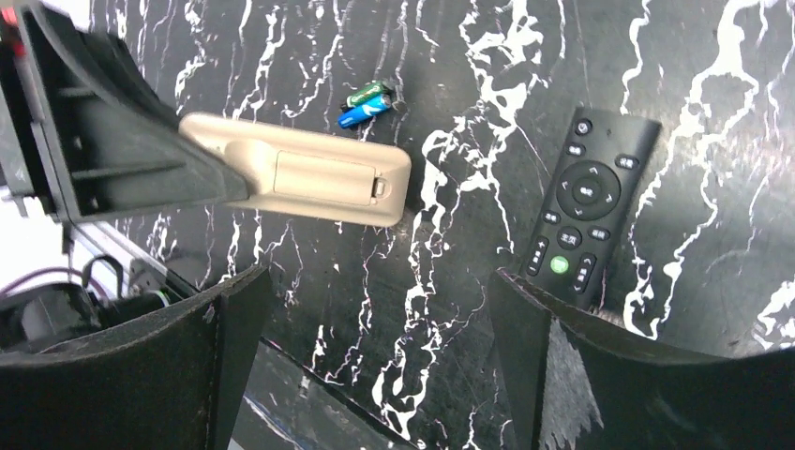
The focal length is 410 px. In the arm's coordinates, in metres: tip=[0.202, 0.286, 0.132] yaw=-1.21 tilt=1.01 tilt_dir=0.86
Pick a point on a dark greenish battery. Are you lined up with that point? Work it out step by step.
Dark greenish battery: at (379, 88)
Going straight down, the gripper lands at: (500, 252)
Error right in the image ≈ -0.080 m
Error up in the image ≈ 0.108 m
Image right, in the arm's axes = (cos(yaw), sin(yaw)) = (cos(-1.21), sin(-1.21)) = (0.353, -0.936)
Image up, in the arm's axes = (-sin(yaw), cos(yaw)) = (0.936, 0.353)
Move = error right × image right + error up × image up = -0.080 × (0.353, -0.936) + 0.108 × (0.936, 0.353) = (0.073, 0.113) m
New position = tip + move = (0.202, 0.286) + (0.073, 0.113) = (0.275, 0.399) m
Length of the move = √(0.073² + 0.113²) = 0.135 m
Lined up (within 0.02 m)? 0.135 ≥ 0.02, so no
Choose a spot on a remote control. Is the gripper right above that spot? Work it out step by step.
Remote control: at (608, 145)
Going straight down, the gripper lands at: (500, 252)
Error right in the image ≈ 0.061 m
Error up in the image ≈ 0.056 m
Image right, in the arm's axes = (cos(yaw), sin(yaw)) = (cos(-1.21), sin(-1.21)) = (0.353, -0.936)
Image up, in the arm's axes = (-sin(yaw), cos(yaw)) = (0.936, 0.353)
Move = error right × image right + error up × image up = 0.061 × (0.353, -0.936) + 0.056 × (0.936, 0.353) = (0.074, -0.037) m
New position = tip + move = (0.202, 0.286) + (0.074, -0.037) = (0.276, 0.249) m
Length of the move = √(0.074² + (-0.037)²) = 0.083 m
Lined up (within 0.02 m)? 0.083 ≥ 0.02, so no
